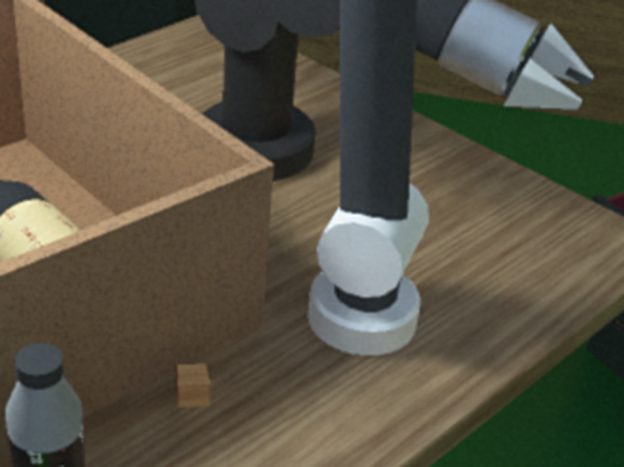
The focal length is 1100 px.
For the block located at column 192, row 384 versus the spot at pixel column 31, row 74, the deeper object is the spot at pixel column 31, row 74.
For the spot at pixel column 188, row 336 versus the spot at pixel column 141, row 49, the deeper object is the spot at pixel column 141, row 49.
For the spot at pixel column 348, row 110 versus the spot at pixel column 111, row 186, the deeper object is the spot at pixel column 111, row 186.
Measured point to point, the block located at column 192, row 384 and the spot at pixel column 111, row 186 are 0.278 meters apart.
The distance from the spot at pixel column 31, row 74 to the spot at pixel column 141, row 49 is 0.280 meters.
